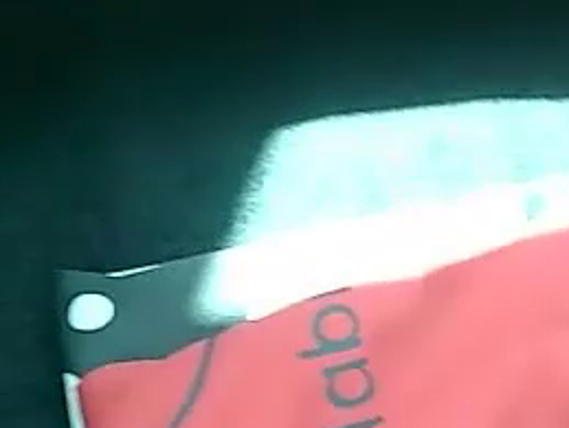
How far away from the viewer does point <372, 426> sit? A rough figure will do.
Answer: Roughly 240 millimetres from the viewpoint.
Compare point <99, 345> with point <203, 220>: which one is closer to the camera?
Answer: That would be point <99, 345>.
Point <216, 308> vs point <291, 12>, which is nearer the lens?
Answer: Point <216, 308>, it seems.
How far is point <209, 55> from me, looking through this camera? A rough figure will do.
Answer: Depth: 319 millimetres.
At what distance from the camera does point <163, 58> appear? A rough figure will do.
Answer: 318 millimetres from the camera.
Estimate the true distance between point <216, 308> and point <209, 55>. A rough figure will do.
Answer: Roughly 94 millimetres.
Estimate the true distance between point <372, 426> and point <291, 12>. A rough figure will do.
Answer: ~147 millimetres
